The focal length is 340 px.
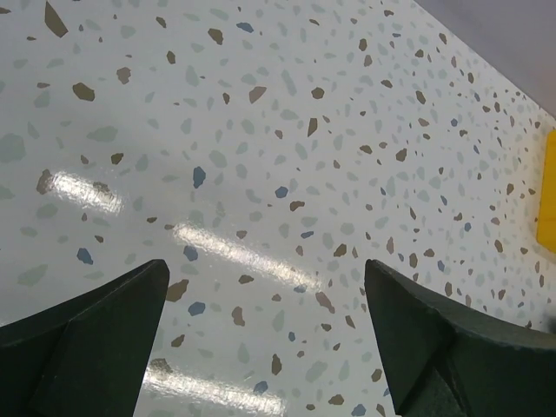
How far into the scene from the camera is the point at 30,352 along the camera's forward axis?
67mm

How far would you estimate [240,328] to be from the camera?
324mm

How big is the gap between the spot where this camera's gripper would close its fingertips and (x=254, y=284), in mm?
196

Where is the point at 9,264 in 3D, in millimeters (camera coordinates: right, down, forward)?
(-210, 41, 257)

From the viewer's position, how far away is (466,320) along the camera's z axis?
8.1cm

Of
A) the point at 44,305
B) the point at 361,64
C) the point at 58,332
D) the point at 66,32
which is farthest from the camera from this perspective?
the point at 361,64

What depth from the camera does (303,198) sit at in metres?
0.375

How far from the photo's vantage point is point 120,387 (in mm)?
103

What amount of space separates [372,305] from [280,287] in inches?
8.57

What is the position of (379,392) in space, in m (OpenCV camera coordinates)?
(0.108, 0.204, 0.378)

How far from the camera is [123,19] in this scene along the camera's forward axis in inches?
12.66

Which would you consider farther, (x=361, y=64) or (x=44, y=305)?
(x=361, y=64)

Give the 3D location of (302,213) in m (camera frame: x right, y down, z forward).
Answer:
(0.021, 0.002, 0.372)

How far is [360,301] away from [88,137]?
321mm

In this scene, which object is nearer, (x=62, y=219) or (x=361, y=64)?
(x=62, y=219)

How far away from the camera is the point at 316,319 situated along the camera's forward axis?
1.180 feet

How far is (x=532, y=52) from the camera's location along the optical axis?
56.0 centimetres

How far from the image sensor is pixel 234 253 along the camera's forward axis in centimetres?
33.3

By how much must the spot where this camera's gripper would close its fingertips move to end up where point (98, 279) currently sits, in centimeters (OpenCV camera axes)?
(-14.6, 3.2, 13.2)

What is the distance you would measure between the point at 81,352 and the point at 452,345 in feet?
0.289

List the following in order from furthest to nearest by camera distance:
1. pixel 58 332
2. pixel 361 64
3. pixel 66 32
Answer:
pixel 361 64 > pixel 66 32 > pixel 58 332

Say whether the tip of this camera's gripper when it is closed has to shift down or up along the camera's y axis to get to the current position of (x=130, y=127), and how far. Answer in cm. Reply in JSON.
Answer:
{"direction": "up", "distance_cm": 10.2}

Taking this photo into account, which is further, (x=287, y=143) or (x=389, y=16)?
(x=389, y=16)

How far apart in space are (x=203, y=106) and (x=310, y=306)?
0.770ft

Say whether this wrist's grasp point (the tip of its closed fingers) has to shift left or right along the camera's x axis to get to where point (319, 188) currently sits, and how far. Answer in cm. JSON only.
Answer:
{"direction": "right", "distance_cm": 4.9}

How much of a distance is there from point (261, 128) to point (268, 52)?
0.306 ft

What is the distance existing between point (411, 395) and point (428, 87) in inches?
19.39
